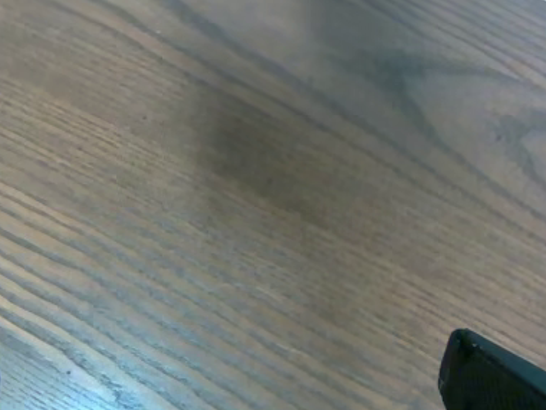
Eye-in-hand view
> From where this photo was taken, how far away is the point at <318, 177> (metres)? A rough figure will do.
0.30 m.
> Determine whether the point at <230, 64> is positioned at a distance of less than 0.4 m from the camera.
Yes.
> Quick check: how far is the point at <230, 64> from the point at <69, 222> (metres)? A rough figure will do.
0.15 m.
> At what distance from the camera does the point at <69, 222> appear (metres)? A rough figure will do.
0.27 m.
